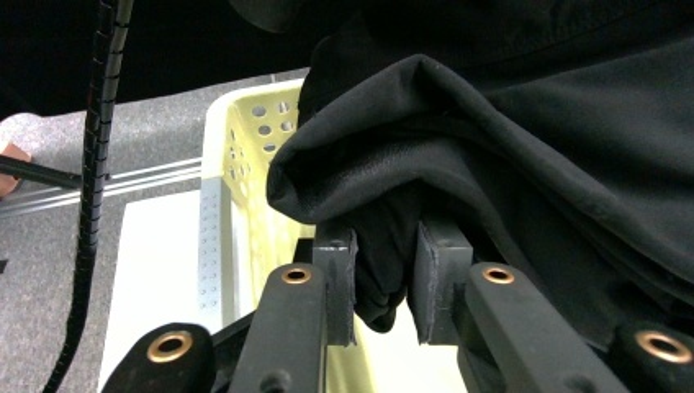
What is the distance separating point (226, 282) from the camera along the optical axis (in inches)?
5.89

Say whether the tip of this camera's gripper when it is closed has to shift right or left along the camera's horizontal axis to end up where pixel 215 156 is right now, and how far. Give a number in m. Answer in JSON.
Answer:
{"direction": "left", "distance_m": 0.078}

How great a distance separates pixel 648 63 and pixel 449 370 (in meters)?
0.17

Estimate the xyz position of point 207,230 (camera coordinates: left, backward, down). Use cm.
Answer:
(6.3, -16.1, 1.5)

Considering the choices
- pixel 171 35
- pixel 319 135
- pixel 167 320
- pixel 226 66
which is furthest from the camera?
pixel 226 66

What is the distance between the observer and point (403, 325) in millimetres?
207

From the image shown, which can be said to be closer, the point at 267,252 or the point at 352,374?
the point at 352,374

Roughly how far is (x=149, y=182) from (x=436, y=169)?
48.48 inches

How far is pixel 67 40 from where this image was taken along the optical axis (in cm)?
98.2

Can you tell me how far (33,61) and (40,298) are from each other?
67.1 cm

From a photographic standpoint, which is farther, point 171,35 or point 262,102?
point 171,35

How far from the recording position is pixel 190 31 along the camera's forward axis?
3.359 ft

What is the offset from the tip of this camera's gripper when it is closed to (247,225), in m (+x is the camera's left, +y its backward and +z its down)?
(0.066, -0.093, 0.010)

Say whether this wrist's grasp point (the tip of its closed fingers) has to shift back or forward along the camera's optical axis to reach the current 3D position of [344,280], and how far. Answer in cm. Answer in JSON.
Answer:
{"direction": "back", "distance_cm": 3.4}

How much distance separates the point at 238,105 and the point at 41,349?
999 mm

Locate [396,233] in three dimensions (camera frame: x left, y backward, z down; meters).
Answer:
(-0.012, -0.088, 0.009)

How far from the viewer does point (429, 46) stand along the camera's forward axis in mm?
100

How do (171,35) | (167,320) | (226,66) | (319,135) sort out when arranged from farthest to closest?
1. (226,66)
2. (171,35)
3. (167,320)
4. (319,135)

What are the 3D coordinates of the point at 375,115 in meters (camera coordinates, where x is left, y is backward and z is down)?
(-0.007, -0.080, -0.018)

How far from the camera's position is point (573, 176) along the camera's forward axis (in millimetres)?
81

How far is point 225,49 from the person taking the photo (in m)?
1.09

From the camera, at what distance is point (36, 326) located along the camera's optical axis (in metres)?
0.87

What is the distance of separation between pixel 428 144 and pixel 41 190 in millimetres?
1446

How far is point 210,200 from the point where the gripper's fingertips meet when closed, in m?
0.09

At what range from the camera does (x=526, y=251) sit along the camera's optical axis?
3.67 inches

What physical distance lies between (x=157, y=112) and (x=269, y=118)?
1305 mm

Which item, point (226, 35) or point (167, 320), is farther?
point (226, 35)
